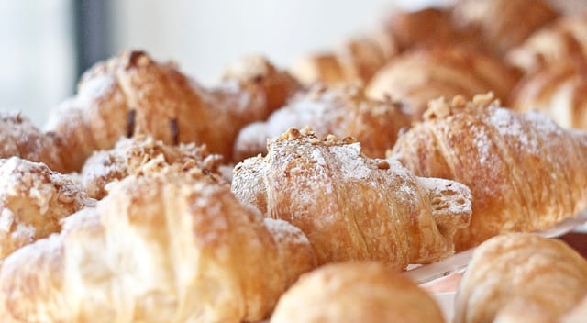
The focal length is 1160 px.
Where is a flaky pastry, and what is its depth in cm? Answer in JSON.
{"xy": [353, 200], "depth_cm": 55.6}
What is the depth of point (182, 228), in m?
0.490
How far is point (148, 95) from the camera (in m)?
0.708
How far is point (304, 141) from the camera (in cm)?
57.8
